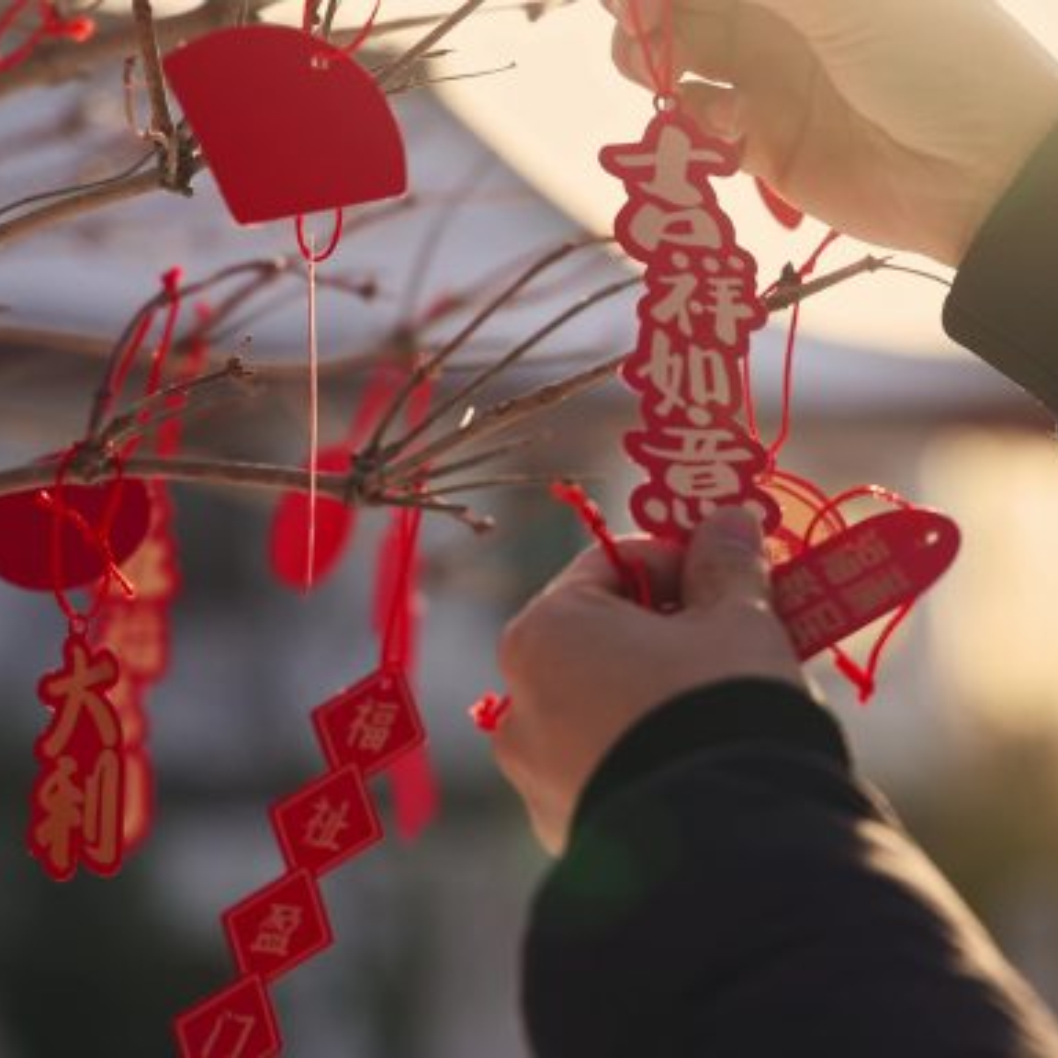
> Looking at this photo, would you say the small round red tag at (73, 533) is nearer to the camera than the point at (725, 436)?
No
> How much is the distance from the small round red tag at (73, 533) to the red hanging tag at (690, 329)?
About 0.265 meters
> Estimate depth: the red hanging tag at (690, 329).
About 1.015 meters
